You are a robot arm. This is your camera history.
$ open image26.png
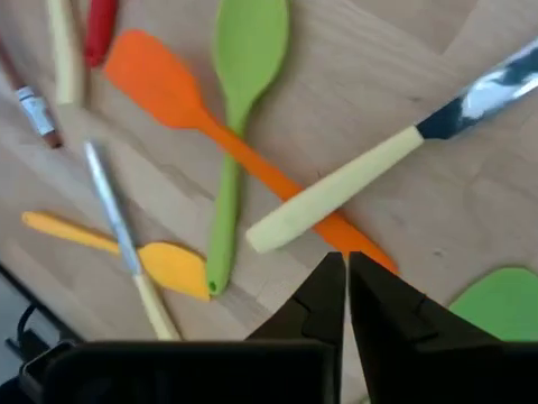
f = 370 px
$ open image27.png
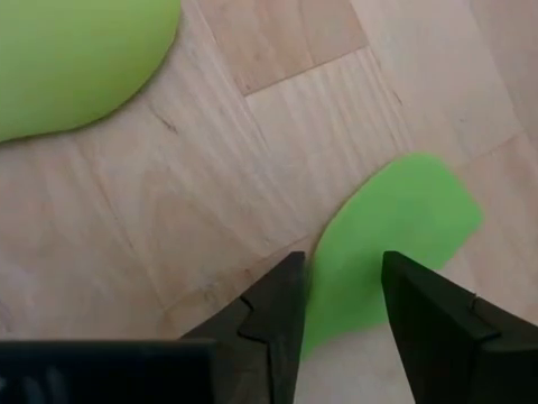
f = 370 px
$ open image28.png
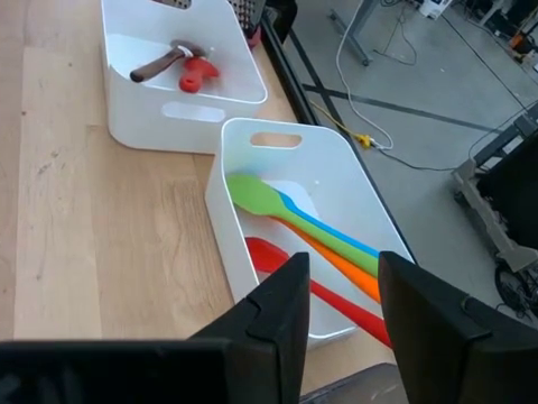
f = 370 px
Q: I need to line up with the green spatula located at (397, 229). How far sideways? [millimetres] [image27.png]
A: 19mm to the right, more or less.
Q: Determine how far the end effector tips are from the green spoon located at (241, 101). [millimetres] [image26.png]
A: The green spoon located at (241, 101) is 126mm away.
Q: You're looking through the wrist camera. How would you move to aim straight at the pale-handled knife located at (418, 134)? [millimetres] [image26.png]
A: Approximately 40mm to the right and 27mm up.
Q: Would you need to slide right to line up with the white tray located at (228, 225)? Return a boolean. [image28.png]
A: False
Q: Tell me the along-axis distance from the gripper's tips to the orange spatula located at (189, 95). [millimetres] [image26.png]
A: Approx. 112mm.
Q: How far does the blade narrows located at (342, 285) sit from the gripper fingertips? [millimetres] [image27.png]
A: Roughly 9mm.
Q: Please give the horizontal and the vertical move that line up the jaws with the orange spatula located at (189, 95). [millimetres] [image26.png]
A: You'd go 75mm to the left and 41mm up.
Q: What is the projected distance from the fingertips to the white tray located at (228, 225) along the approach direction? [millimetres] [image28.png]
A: 178mm more.
